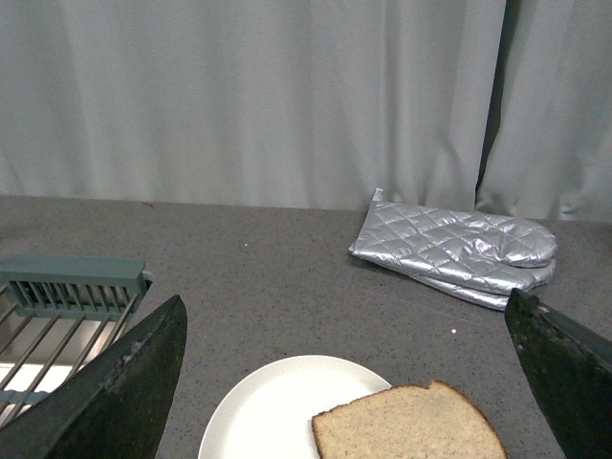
### Would telling the robot to swing its gripper rightward in the camera frame send it away from it or toward it, with respect to the bread at x=404, y=421?
toward it

### If the photo were rotated 360 degrees, which side would the bread at x=404, y=421 end up on, right or left?
right

